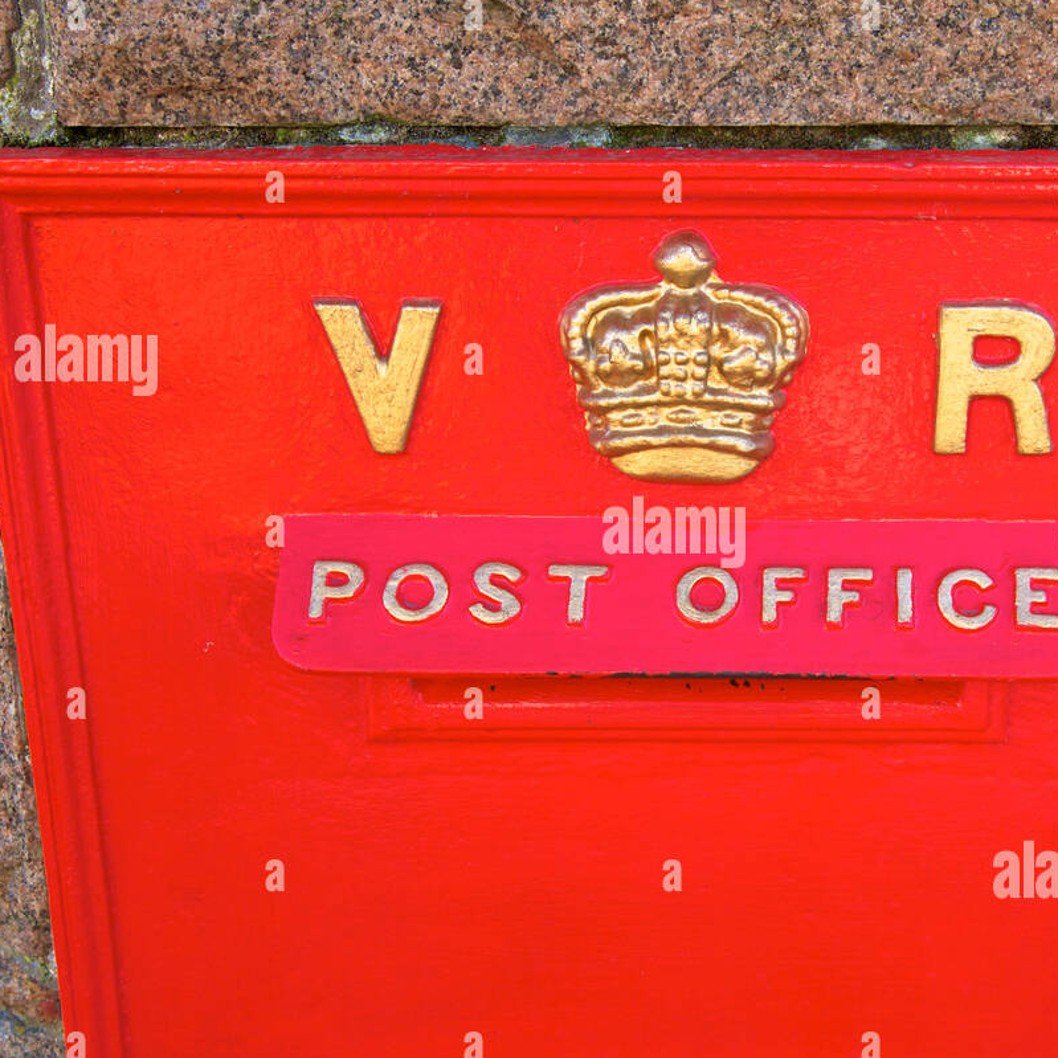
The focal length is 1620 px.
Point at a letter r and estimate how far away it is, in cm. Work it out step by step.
Location: (993, 378)
Edge pixels: (991, 305), (1017, 449)
Size in pixels = √((1017 - 991)² + (449 - 305)²) = 146 px
Actual size ≈ 3.9 cm
Depth = focal length × actual size / size in pixels = 1620 × 3.9 / 146 = 43.3 cm
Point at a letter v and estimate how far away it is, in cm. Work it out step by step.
Location: (379, 372)
Edge pixels: (354, 301), (396, 453)
Size in pixels = √((396 - 354)² + (453 - 301)²) = 158 px
Actual size ≈ 4.2 cm
Depth = focal length × actual size / size in pixels = 1620 × 4.2 / 158 = 43.1 cm
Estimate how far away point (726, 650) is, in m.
0.431
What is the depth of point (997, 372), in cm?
42.3
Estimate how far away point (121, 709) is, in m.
0.461
